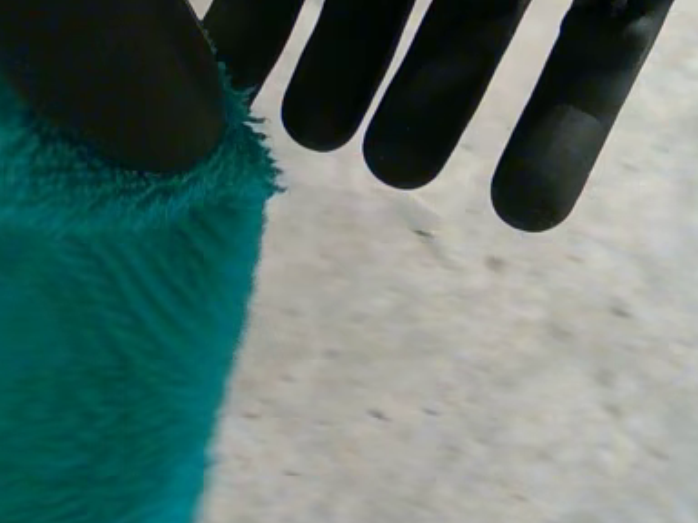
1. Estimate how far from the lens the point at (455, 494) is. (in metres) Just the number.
0.556
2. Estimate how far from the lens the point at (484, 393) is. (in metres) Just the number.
0.570
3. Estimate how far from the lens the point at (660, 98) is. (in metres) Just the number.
0.630
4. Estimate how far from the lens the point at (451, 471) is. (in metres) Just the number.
0.558
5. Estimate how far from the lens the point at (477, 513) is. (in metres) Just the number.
0.556
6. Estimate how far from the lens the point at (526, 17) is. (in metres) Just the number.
0.628
